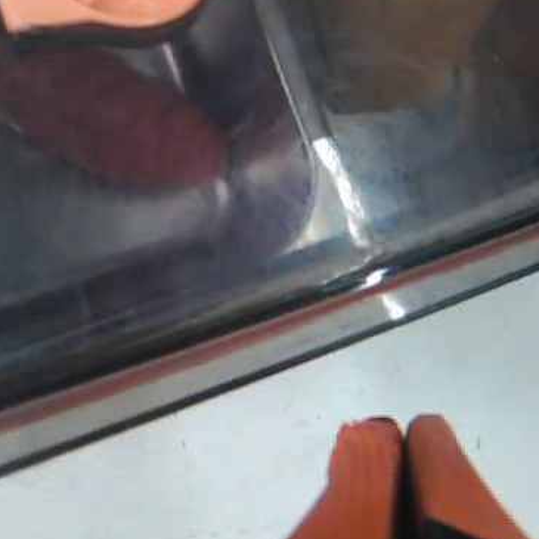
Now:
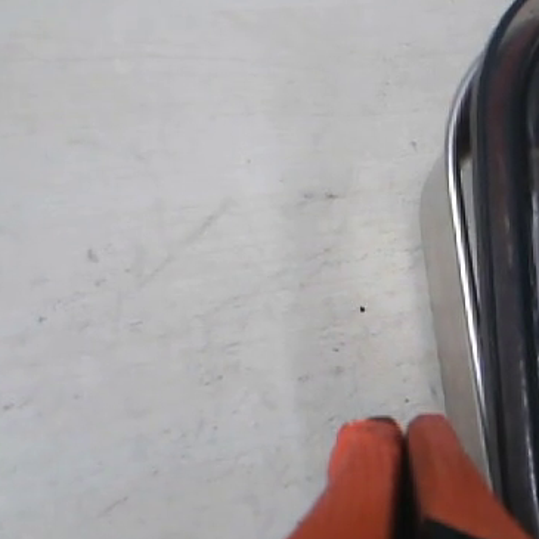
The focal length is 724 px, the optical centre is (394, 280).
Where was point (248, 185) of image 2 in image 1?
out of view
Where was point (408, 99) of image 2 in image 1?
out of view
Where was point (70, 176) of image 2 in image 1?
out of view
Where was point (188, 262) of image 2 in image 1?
out of view
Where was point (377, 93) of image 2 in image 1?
out of view
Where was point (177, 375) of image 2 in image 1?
out of view
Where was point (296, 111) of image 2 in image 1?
out of view
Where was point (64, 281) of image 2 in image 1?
out of view
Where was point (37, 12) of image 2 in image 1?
out of view
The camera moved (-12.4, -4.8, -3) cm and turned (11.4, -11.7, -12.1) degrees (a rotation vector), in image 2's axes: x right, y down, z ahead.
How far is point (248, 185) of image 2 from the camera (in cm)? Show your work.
Match in image 1: out of view, so can't triangulate
Estimated depth ≈ 21.1 cm
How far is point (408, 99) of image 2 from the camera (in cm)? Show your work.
Match in image 1: out of view, so can't triangulate
Estimated depth ≈ 22.8 cm
